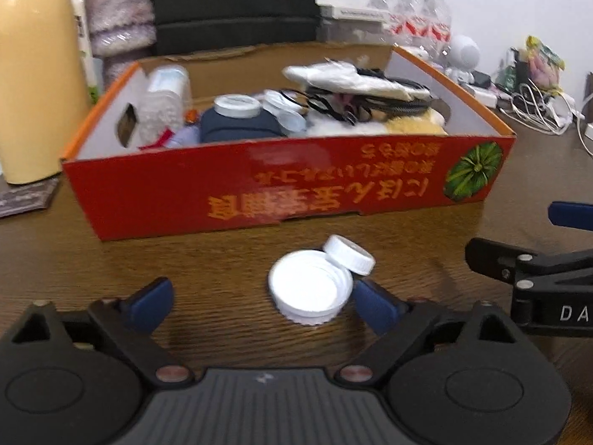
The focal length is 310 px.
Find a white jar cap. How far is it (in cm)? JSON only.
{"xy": [341, 250], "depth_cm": 16.4}
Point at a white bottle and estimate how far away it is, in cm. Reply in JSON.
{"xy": [408, 9], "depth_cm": 48.2}
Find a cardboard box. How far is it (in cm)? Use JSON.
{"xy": [130, 191], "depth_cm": 17.5}
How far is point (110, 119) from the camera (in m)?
0.226
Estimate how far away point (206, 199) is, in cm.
18.8
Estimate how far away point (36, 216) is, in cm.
23.1
